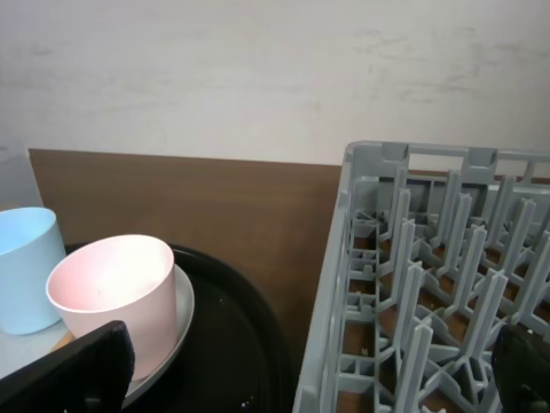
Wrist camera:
How far is the pink cup at (110, 282) in front of your fingers, counting only the direction they point (inches)? Digits only. Answer: 6.1
For alignment with the pink cup at (110, 282), would you move the gripper left or right? Answer: left
Along the gripper's pointing direction, how far is the fingertip plane from the light blue cup at (1, 235) (inches)? Digits only. Answer: 7.4
